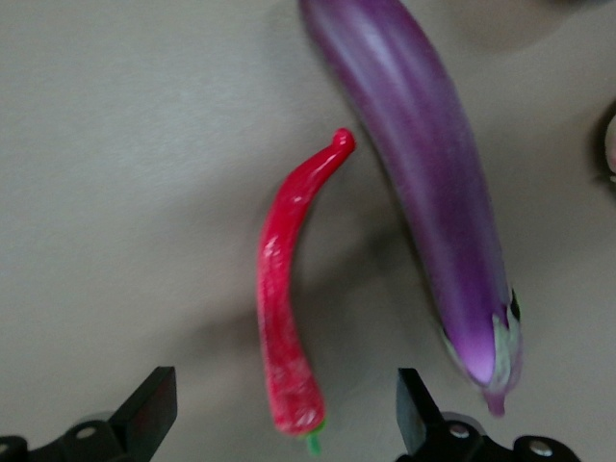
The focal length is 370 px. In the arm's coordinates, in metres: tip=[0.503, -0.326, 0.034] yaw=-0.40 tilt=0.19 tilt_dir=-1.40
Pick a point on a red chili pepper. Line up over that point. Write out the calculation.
Red chili pepper: pixel (295, 399)
Spot straight below the gripper: (285, 350)
Error right in the image ≈ 0.005 m
Error up in the image ≈ -0.026 m
Image right, in the arm's axes = (cos(yaw), sin(yaw)) = (cos(-0.40), sin(-0.40)) = (0.921, -0.389)
Image up, in the arm's axes = (-sin(yaw), cos(yaw)) = (0.389, 0.921)
Move = error right × image right + error up × image up = 0.005 × (0.921, -0.389) + (-0.026) × (0.389, 0.921) = (-0.006, -0.026) m
Target = tip + move = (0.503, -0.326) + (-0.006, -0.026) = (0.497, -0.352) m
Distance to move = √((-0.006)² + (-0.026)²) = 0.027 m
Lined up to begin with (within 0.02 m)? 0.027 ≥ 0.02, so no
